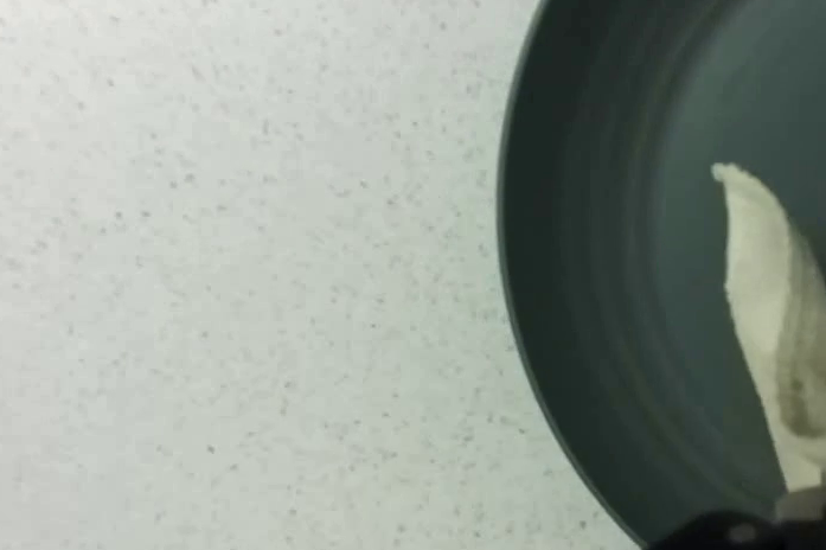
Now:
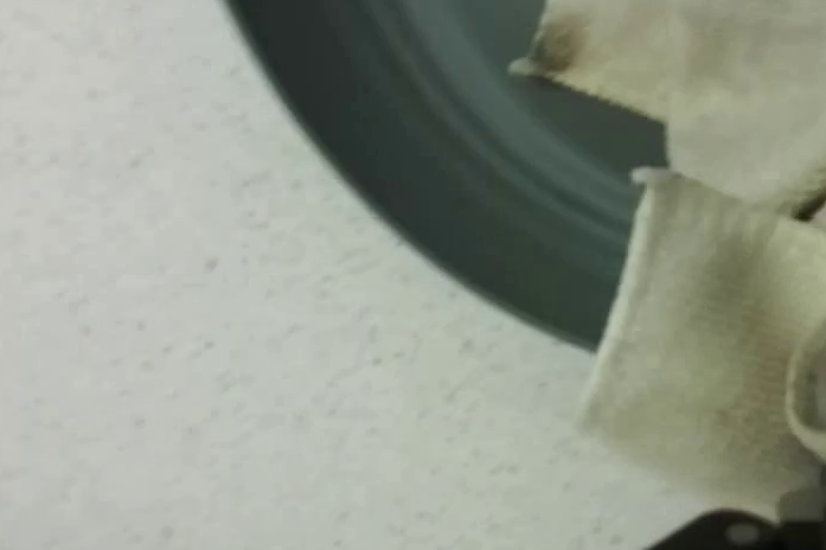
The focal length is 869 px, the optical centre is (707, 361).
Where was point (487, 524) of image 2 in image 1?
out of view
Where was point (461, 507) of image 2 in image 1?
out of view
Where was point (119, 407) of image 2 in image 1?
out of view
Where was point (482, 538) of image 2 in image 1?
out of view
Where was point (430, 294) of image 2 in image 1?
out of view
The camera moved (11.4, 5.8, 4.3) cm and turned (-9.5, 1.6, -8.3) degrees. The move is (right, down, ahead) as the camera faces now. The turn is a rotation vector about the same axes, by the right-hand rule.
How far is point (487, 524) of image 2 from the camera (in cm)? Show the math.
In image 1: out of view, so can't triangulate
Depth by eye ≈ 29.3 cm
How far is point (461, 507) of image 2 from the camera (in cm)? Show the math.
In image 1: out of view, so can't triangulate
Depth by eye ≈ 29.2 cm
